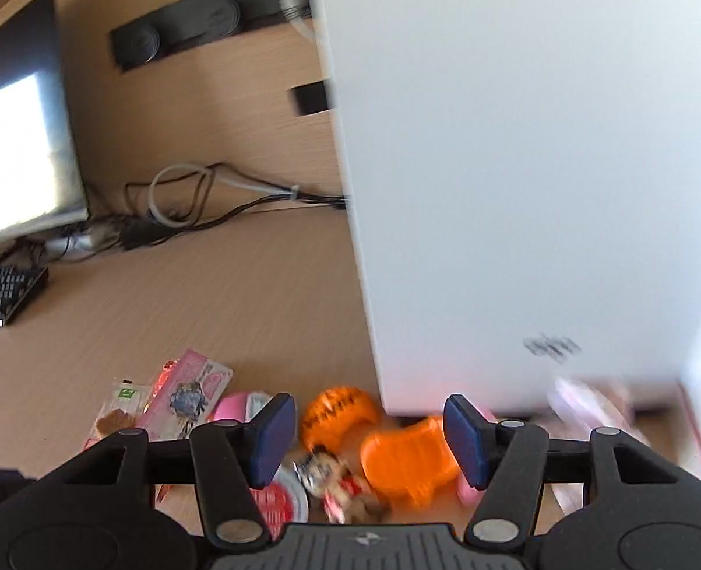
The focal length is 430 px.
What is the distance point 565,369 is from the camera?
244mm

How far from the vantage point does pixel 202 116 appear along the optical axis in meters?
0.67

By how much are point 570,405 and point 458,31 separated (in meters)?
0.22

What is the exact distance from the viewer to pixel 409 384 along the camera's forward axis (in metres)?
0.27

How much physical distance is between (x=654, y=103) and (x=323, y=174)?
22.48 inches

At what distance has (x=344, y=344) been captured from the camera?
38.7 cm

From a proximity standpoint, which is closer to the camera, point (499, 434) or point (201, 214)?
point (499, 434)

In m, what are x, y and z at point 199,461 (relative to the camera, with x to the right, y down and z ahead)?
(-0.029, 0.033, 0.074)

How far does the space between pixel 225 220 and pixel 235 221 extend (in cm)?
2.7

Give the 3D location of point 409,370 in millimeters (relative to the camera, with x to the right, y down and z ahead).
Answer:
(37, 53, 268)

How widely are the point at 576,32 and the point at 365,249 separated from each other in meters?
0.15

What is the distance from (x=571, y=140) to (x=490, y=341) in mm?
124

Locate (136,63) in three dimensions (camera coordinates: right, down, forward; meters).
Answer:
(-0.378, -0.393, 0.633)

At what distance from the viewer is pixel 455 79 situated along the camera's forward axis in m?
0.18

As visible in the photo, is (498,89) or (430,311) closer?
(498,89)

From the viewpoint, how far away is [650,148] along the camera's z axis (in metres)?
0.17

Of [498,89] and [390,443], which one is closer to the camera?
[498,89]

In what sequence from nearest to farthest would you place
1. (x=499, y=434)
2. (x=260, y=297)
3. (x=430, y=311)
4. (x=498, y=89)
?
(x=499, y=434) → (x=498, y=89) → (x=430, y=311) → (x=260, y=297)

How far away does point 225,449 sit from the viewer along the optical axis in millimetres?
80

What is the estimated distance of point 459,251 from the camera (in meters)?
0.22

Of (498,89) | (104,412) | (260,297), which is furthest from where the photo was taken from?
(260,297)

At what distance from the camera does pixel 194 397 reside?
30.7 centimetres

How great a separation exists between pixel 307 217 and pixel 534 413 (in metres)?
0.48
